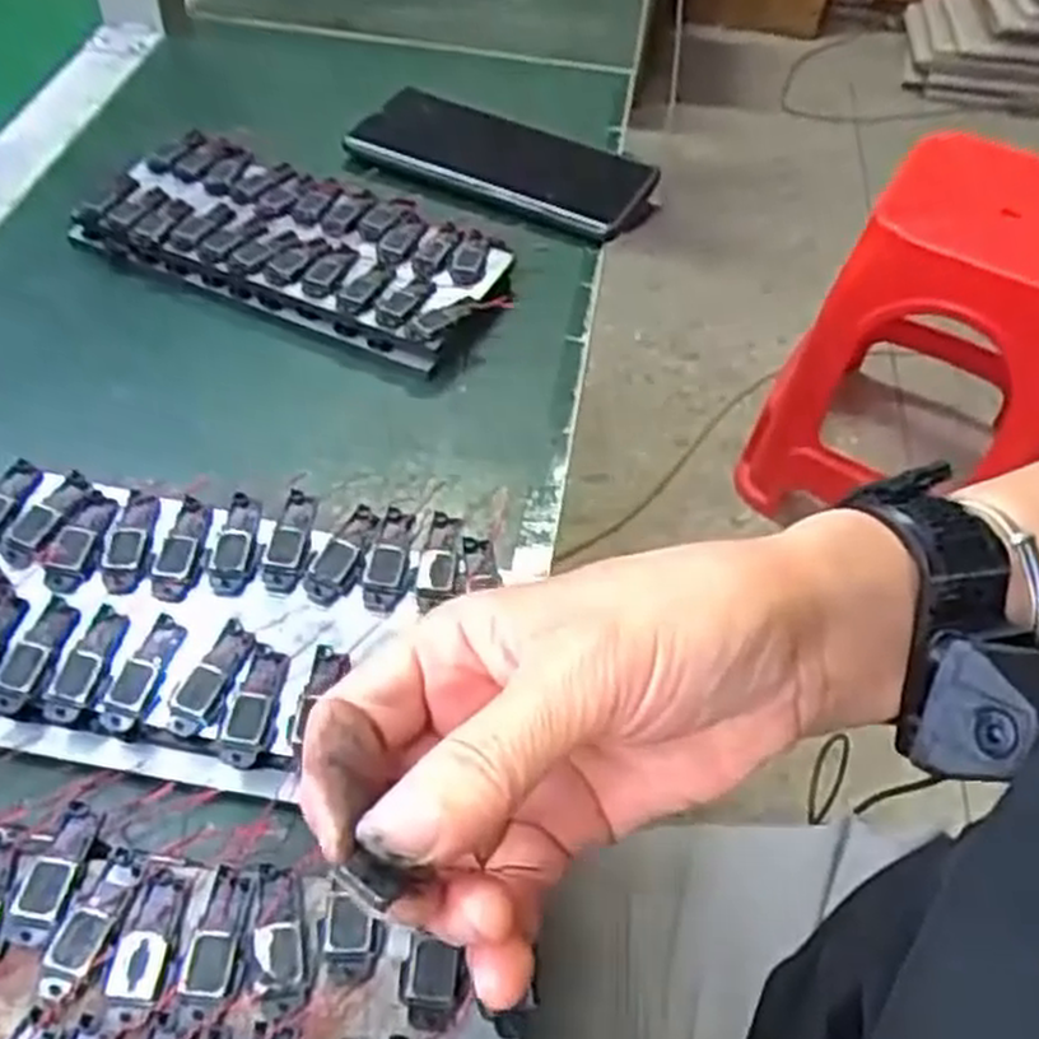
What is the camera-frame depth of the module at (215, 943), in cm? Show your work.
Edge pixels: (238, 871), (194, 1019)
Actual size across the view ~ 4.1 cm
Size in the image = sqrt((238 - 194)**2 + (1019 - 871)**2) = 154 px
Focal length ~ 1010 px
Distance from the camera = focal length * actual size / size in the image = 1010 * 4.1 / 154 = 26.9 cm
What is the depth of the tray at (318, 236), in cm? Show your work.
Edge pixels: (133, 166), (512, 305)
Actual size across the view ~ 19.6 cm
Size in the image = sqrt((512 - 133)**2 + (305 - 166)**2) = 404 px
Distance from the camera = focal length * actual size / size in the image = 1010 * 19.6 / 404 = 49.0 cm
